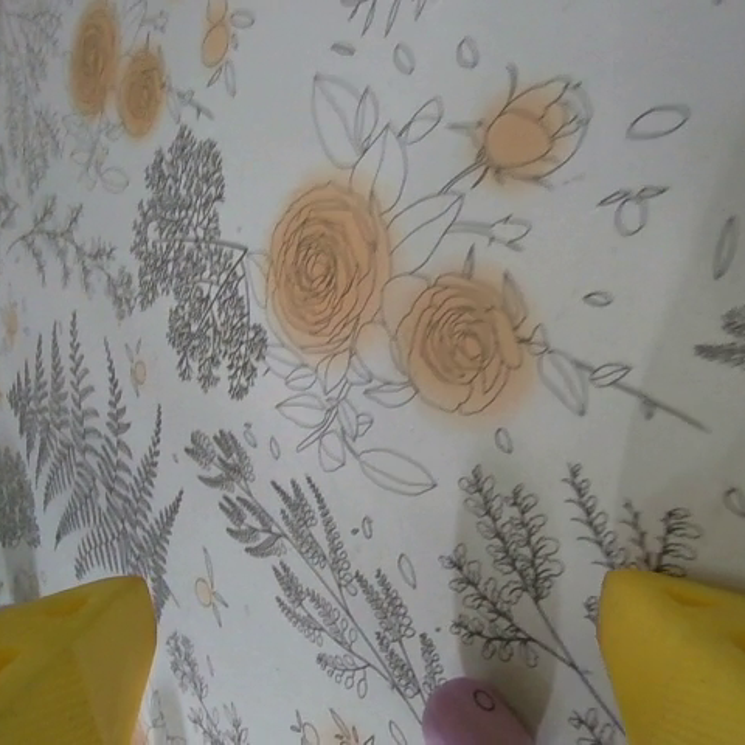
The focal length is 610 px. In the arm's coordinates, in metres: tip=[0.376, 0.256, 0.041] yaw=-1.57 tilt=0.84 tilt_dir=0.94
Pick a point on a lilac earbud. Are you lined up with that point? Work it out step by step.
Lilac earbud: at (474, 717)
Spot straight below the gripper: (476, 560)
Gap right in the picture ≈ 0.004 m
Gap up in the picture ≈ -0.025 m
Picture right, in the arm's axes = (cos(yaw), sin(yaw)) = (cos(-1.57), sin(-1.57)) = (0.001, -1.000)
Picture up, in the arm's axes = (-sin(yaw), cos(yaw)) = (1.000, 0.001)
Move = gap right × picture right + gap up × picture up = 0.004 × (0.001, -1.000) + (-0.025) × (1.000, 0.001) = (-0.025, -0.004) m
Target = tip + move = (0.376, 0.256) + (-0.025, -0.004) = (0.351, 0.252) m
Length of the move = √((-0.025)² + (-0.004)²) = 0.025 m
Lined up (within 0.02 m)? 0.025 ≥ 0.02, so no
